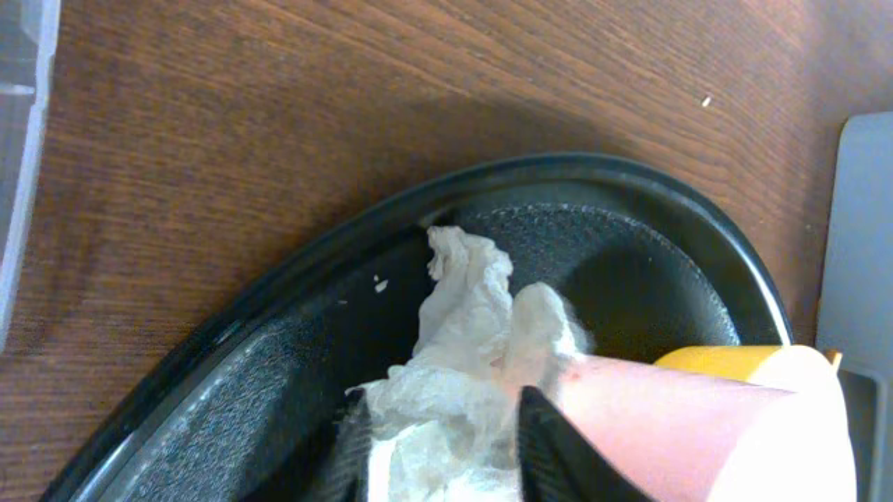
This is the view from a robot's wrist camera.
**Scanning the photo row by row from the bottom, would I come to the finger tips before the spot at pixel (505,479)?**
No.

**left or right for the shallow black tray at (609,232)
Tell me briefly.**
Right, as far as I can tell.

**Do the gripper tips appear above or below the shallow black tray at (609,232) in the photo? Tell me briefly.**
The gripper tips appear below the shallow black tray at (609,232) in the photo.

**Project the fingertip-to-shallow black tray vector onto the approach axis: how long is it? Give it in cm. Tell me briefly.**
That'd be 10 cm.

